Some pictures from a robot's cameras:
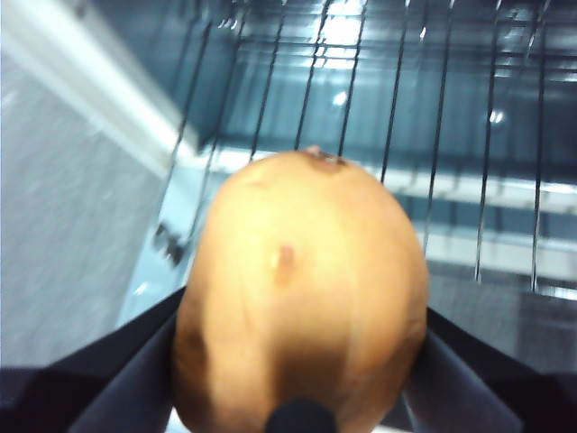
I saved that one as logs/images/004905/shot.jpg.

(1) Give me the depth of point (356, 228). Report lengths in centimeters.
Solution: approx. 8.1 centimeters
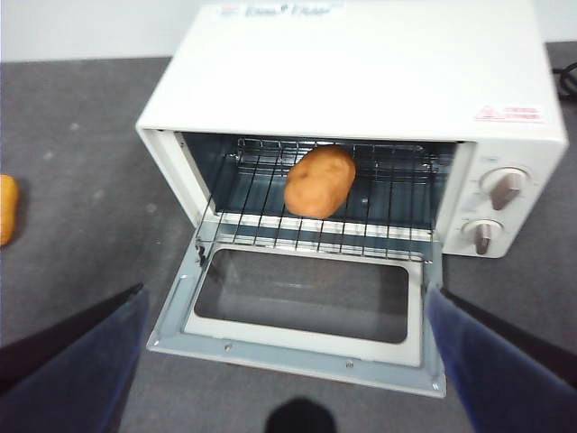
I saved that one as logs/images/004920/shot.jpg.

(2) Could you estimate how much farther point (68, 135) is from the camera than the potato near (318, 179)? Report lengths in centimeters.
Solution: approx. 28.6 centimeters
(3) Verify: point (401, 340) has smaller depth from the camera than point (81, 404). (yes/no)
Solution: no
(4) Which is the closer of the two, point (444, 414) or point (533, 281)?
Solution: point (444, 414)
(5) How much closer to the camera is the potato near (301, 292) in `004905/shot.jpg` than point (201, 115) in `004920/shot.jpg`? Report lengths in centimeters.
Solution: 29.3 centimeters
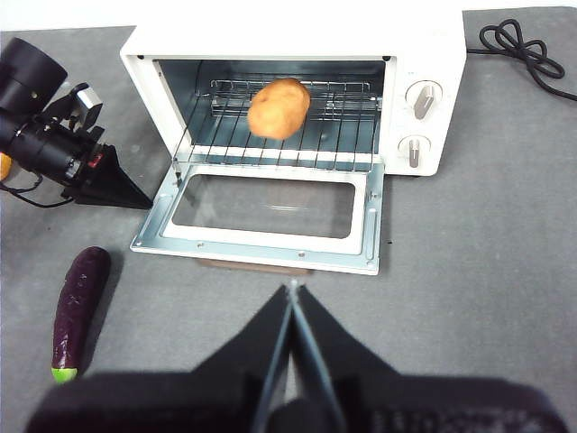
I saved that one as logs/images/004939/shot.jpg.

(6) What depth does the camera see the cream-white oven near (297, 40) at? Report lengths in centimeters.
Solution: approx. 42.0 centimeters
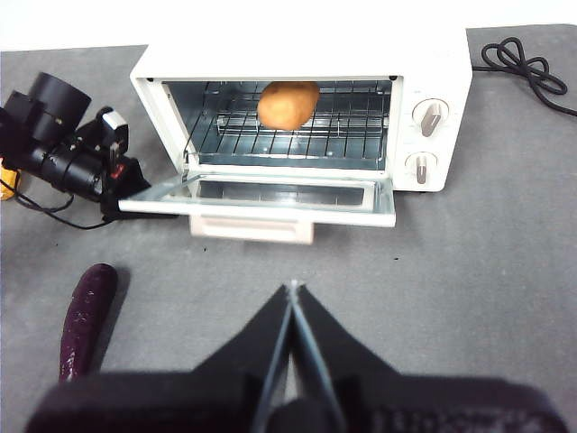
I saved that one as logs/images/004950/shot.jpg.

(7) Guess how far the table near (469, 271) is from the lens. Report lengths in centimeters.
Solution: approx. 48.9 centimeters
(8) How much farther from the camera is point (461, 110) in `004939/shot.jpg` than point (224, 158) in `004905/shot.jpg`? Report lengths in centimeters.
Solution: 38.1 centimeters
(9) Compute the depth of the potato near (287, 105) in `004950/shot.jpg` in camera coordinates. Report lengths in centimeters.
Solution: approx. 46.6 centimeters
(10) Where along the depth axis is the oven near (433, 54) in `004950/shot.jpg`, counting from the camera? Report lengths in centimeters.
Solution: approx. 41.4 centimeters
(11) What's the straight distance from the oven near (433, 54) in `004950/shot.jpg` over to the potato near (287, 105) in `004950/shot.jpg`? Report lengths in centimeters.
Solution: approx. 16.2 centimeters
